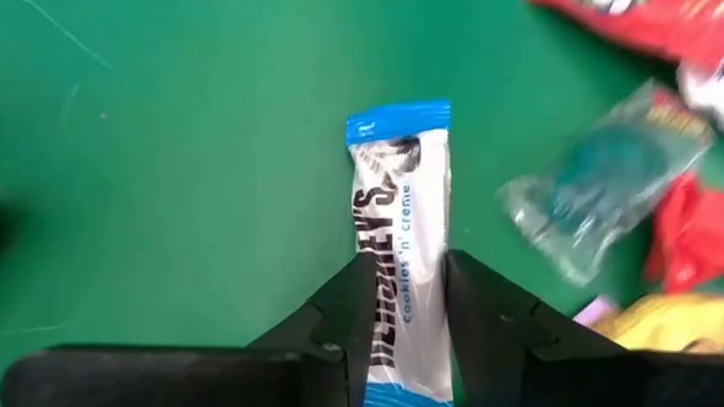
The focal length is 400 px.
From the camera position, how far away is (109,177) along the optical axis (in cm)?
12.6

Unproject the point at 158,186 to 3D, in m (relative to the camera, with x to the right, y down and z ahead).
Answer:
(-0.065, -0.005, 0.126)

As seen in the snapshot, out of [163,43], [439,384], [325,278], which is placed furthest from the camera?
[163,43]

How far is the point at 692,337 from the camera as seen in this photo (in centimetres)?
10.9

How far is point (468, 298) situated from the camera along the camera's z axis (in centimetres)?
8.2

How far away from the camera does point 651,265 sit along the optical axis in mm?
125

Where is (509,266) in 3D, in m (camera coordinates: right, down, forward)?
(0.046, 0.020, 0.126)

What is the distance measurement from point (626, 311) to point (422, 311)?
0.223 ft

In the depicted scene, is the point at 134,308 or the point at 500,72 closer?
the point at 134,308

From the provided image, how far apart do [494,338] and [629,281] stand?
0.084m

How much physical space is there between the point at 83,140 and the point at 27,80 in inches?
1.26

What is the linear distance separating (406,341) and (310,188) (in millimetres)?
56

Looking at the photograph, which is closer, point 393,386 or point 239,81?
point 393,386

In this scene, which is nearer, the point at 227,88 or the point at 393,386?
the point at 393,386

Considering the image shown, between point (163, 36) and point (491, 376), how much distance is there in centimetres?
15.1

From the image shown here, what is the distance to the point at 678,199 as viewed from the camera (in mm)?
123

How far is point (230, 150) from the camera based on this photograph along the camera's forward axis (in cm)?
13.1

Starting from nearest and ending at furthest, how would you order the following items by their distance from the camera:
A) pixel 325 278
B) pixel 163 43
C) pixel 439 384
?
pixel 439 384 → pixel 325 278 → pixel 163 43

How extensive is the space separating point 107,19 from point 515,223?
0.533 ft

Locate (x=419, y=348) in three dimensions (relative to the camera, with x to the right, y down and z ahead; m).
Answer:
(0.015, 0.037, 0.102)

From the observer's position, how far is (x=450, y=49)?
14.8 cm

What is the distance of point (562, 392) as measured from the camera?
5.0 centimetres

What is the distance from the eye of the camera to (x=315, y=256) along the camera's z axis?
123 mm
